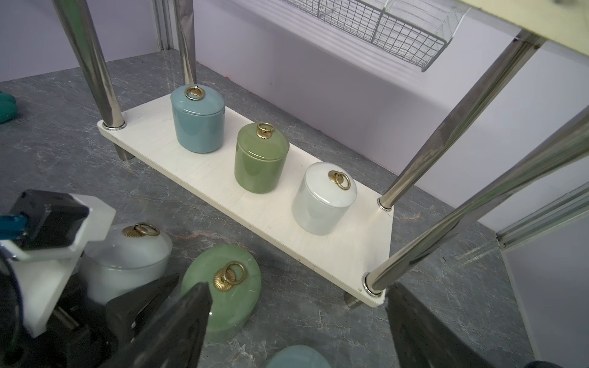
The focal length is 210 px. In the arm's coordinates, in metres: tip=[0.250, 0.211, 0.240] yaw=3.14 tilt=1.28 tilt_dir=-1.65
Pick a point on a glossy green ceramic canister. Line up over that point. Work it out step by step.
Glossy green ceramic canister: pixel (229, 305)
Spot straight below the gripper: (247, 365)
Offset right in the picture ≈ -0.033 m
Offset up in the picture ≈ 0.032 m
Picture right, in the arm's axes = (cos(yaw), sin(yaw)) = (cos(3.14), sin(3.14)) = (-1.000, 0.002)
Picture up, in the arm's axes = (-sin(yaw), cos(yaw)) = (-0.002, -1.000)
Move = offset right × picture right + offset up × picture up = -0.033 × (-1.000, 0.002) + 0.032 × (-0.002, -1.000) = (0.033, -0.032) m
Goal = tip + move = (0.250, 0.211) + (0.033, -0.032) = (0.283, 0.179) m
Distance to move = √(0.033² + (-0.032)²) = 0.046 m
Lined up to begin with (within 0.02 m)? 0.046 ≥ 0.02, so no
